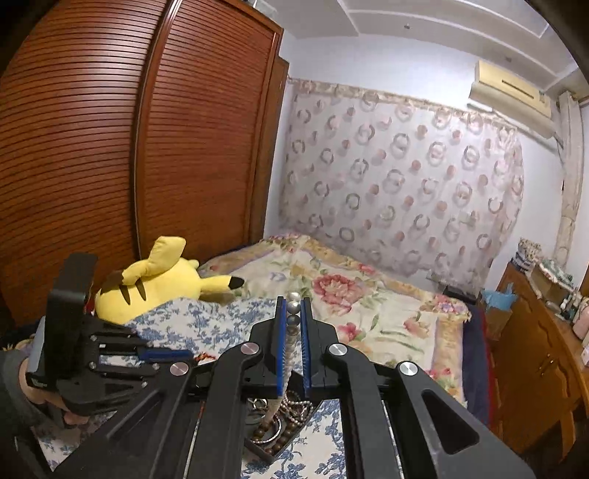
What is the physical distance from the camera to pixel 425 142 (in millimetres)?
1507

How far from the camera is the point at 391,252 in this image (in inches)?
76.16

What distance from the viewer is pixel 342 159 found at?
1915mm

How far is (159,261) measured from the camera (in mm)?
617

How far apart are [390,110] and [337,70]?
0.666 metres

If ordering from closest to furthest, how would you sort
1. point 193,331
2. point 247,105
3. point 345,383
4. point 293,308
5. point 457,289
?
1. point 345,383
2. point 293,308
3. point 193,331
4. point 247,105
5. point 457,289

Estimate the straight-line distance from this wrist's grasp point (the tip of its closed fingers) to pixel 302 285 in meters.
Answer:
0.983

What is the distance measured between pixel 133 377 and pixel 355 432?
0.185m

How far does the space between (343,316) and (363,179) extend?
53.84 inches

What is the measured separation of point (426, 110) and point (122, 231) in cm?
222.0

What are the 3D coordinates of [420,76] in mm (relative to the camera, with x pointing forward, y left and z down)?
(1315, -1115, -1508)

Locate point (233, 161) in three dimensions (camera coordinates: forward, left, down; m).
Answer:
(1.118, 0.316, -0.461)

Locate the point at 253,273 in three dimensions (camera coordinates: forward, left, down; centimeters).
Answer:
(106.0, 19.0, 11.8)

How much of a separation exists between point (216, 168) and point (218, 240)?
404mm

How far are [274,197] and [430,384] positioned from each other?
7.795 ft

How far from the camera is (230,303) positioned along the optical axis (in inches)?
32.35

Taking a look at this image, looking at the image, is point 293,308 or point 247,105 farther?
point 247,105

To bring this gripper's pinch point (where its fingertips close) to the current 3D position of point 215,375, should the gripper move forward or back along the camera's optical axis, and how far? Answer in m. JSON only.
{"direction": "back", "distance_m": 0.065}

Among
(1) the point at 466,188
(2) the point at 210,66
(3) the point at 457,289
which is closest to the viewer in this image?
(2) the point at 210,66

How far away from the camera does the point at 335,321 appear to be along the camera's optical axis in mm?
893

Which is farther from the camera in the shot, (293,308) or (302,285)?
(302,285)

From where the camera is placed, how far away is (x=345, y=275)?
1266mm

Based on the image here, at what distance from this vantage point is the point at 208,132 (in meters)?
0.897

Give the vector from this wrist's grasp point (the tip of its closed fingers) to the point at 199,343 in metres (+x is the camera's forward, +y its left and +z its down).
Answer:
(0.243, 0.177, 0.140)

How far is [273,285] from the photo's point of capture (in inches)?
41.10

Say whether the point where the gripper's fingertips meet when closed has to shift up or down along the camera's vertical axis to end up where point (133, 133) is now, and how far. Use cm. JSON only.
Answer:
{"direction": "up", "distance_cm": 47.0}

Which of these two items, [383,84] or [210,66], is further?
[383,84]
